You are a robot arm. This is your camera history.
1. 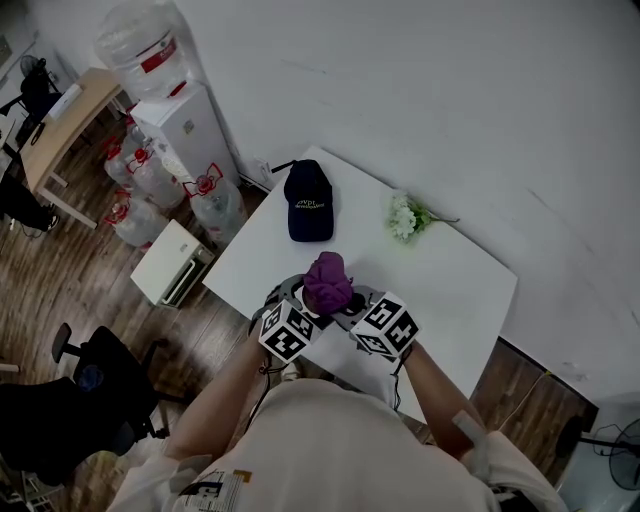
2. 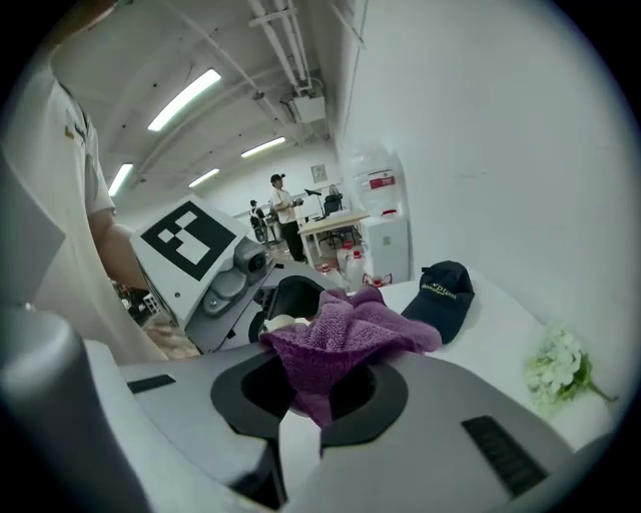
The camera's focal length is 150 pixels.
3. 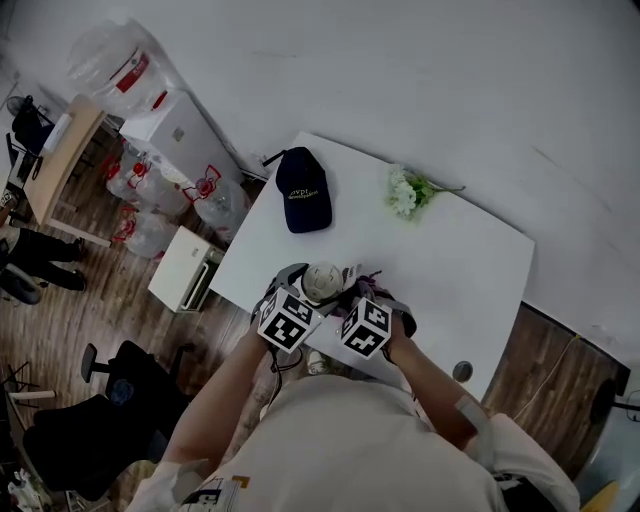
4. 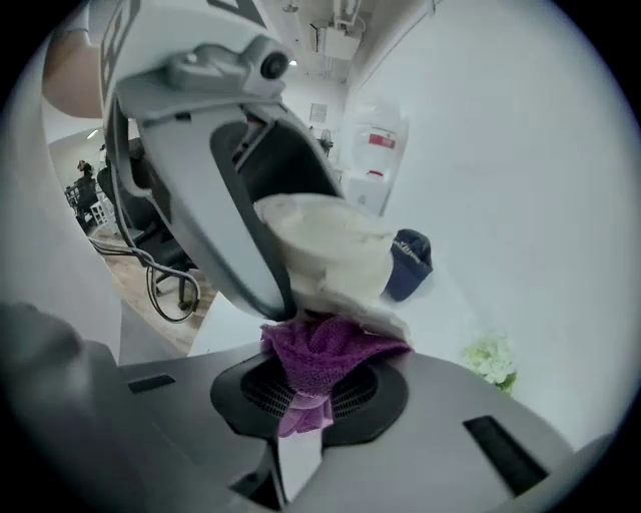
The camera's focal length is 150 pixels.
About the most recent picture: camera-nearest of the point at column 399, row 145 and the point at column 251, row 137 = point at column 251, row 137
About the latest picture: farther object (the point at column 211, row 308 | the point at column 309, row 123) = point at column 309, row 123
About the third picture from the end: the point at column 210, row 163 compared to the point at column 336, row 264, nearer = point at column 336, row 264
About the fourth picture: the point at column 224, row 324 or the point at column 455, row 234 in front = point at column 224, row 324
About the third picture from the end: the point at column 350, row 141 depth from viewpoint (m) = 1.9
